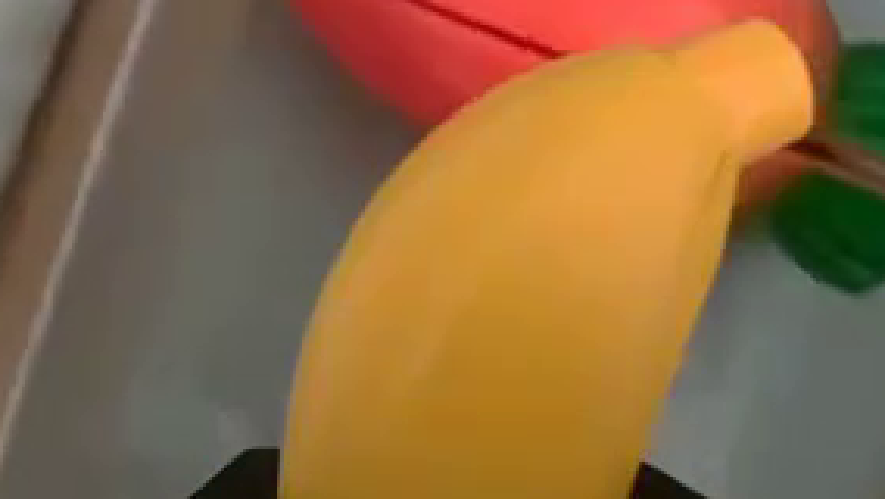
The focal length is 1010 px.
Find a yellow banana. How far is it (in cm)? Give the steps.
Location: (525, 269)
Edge pixels: (300, 374), (637, 461)
Span in the image = √((637 - 300)² + (461 - 374)²) = 348 px
True span ≈ 2.7 cm
Depth = focal length · true span / span in the image = 1010 · 2.7 / 348 = 7.8 cm
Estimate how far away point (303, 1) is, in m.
0.126
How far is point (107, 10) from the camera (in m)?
0.139
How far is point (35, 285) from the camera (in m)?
0.150
